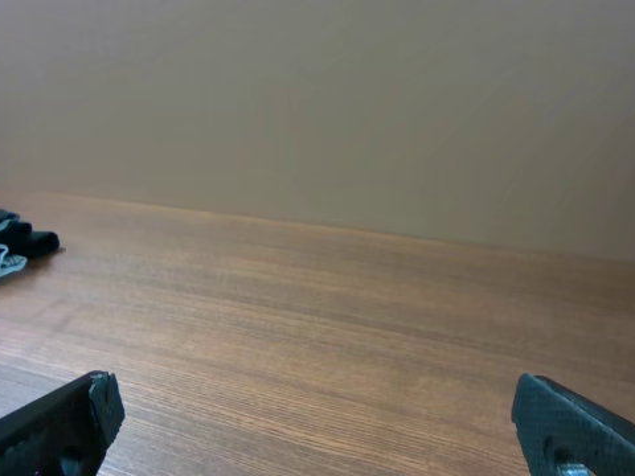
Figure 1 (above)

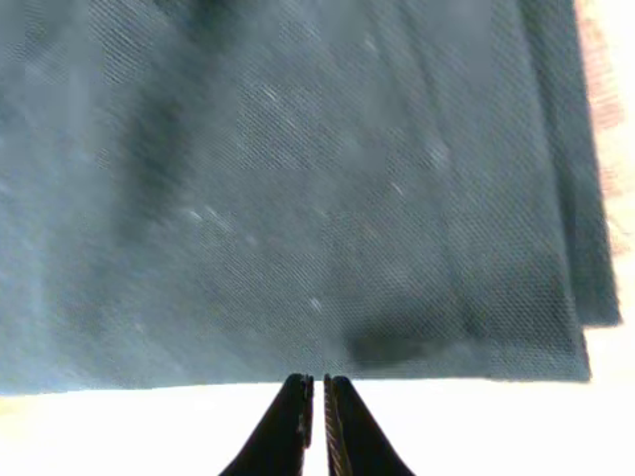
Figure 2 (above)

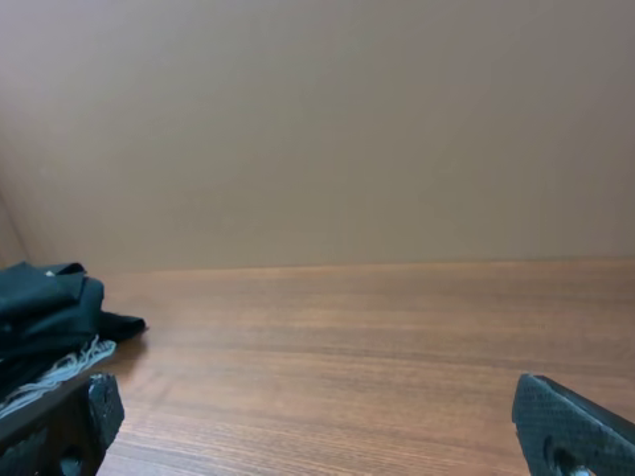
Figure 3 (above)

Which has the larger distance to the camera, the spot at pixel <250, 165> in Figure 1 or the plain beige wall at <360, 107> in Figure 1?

the spot at pixel <250, 165> in Figure 1

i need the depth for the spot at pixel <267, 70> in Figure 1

57.6 cm

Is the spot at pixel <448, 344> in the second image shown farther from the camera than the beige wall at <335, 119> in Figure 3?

no

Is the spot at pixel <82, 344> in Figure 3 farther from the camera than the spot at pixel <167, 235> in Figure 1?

no

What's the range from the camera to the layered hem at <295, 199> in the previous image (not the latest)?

9.2 cm

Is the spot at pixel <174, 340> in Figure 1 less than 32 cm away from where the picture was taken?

no

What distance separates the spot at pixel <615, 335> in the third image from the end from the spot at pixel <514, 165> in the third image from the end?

22.5 cm

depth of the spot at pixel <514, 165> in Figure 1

53.4 cm

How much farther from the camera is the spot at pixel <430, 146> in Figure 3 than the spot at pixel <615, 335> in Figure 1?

14.8 cm

